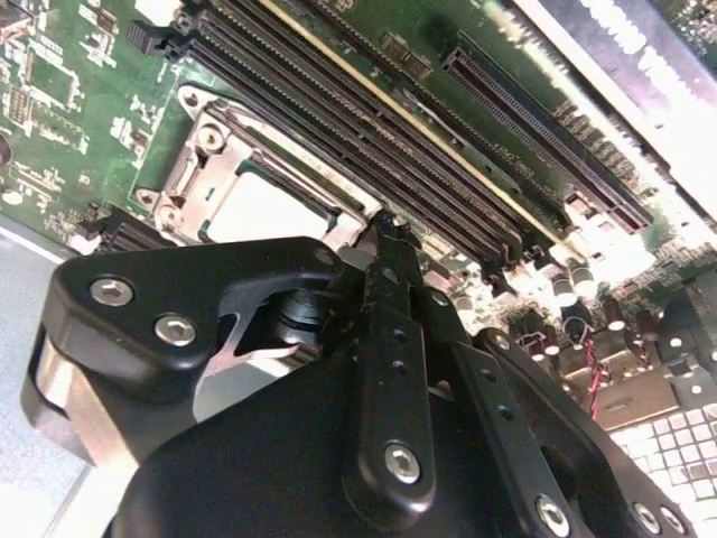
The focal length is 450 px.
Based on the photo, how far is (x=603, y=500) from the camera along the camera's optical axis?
0.080 m

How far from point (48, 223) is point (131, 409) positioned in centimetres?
18.9

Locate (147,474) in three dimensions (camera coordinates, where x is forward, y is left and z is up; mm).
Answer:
(53, 25, -25)

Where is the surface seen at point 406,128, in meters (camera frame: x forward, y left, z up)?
(0.144, -0.016, 0.045)

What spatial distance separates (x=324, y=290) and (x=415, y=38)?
79 mm

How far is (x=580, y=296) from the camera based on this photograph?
0.613ft

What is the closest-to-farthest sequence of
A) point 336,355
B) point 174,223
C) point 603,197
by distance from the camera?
point 336,355 < point 603,197 < point 174,223

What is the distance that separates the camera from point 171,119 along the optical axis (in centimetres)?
16.1

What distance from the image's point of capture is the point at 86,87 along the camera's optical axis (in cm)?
15.8

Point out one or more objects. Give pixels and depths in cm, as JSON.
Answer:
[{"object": "cpu", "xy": [263, 209], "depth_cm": 17.2}]

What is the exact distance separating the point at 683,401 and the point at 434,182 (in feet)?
0.425

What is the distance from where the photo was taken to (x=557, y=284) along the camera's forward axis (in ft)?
0.599

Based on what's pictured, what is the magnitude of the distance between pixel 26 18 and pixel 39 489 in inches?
6.64

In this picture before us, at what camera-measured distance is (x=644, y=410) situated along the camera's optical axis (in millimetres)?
179

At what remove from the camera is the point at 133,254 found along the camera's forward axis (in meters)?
0.080

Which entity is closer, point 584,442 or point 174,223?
point 584,442

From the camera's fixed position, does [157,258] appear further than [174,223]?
No

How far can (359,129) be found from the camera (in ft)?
0.485
